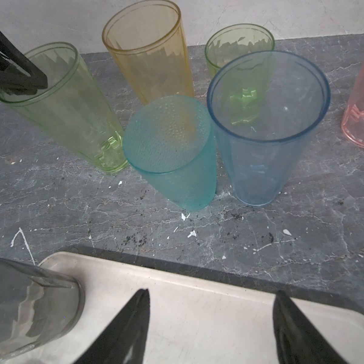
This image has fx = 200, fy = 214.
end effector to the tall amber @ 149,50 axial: 0.160 m
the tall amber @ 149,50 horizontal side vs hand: left
